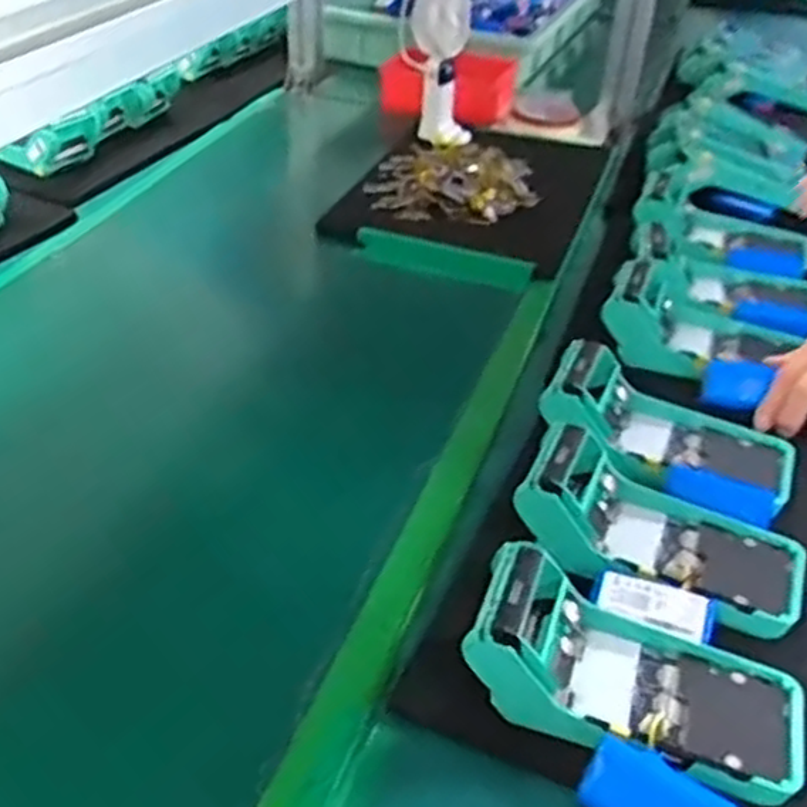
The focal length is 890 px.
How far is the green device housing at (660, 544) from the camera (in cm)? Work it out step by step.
Opposite edges: (527, 473), (799, 619)
Actual size ≈ 19.2 cm
Size in the image = √((799 - 527)² + (619 - 473)²) = 309 px
Depth = focal length × actual size / size in the image = 890 × 19.2 / 309 = 55.3 cm
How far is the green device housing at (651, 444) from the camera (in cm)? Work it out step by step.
Opposite edges: (553, 375), (790, 500)
Actual size ≈ 18.7 cm
Size in the image = √((790 - 553)² + (500 - 375)²) = 268 px
Depth = focal length × actual size / size in the image = 890 × 18.7 / 268 = 62.1 cm
